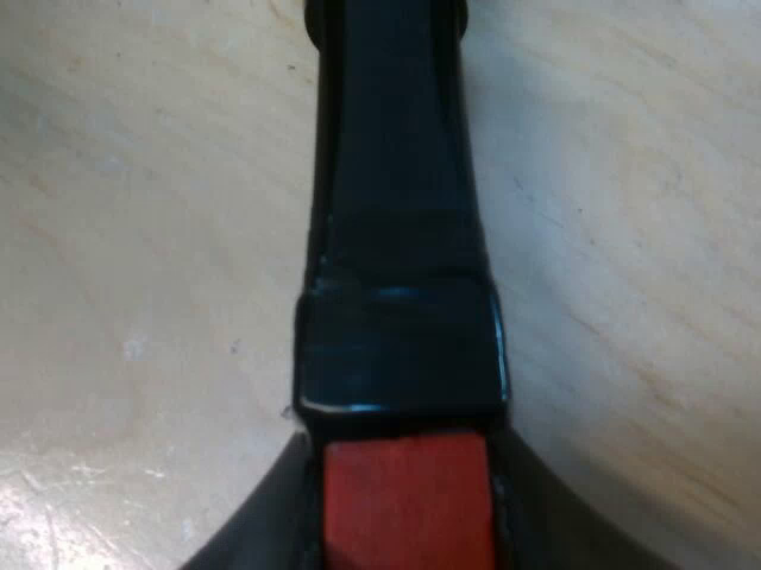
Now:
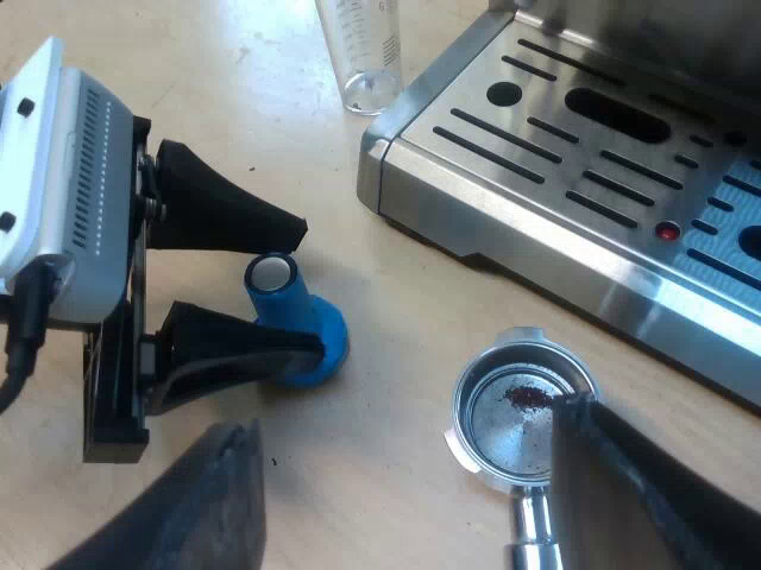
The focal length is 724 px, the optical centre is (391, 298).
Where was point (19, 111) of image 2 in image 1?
out of view
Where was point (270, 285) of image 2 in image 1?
out of view
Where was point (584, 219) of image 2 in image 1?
out of view
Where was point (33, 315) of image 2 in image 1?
moved
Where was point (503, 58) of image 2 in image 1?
out of view
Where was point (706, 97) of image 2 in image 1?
out of view
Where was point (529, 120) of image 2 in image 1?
out of view
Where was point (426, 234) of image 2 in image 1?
out of view
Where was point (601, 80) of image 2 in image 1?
out of view
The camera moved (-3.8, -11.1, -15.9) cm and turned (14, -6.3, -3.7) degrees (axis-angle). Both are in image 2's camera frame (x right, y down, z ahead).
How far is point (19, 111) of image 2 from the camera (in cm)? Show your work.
In image 1: out of view, so can't triangulate
Depth ≈ 23.0 cm
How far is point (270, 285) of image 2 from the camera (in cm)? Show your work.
In image 1: out of view, so can't triangulate
Depth ≈ 32.0 cm
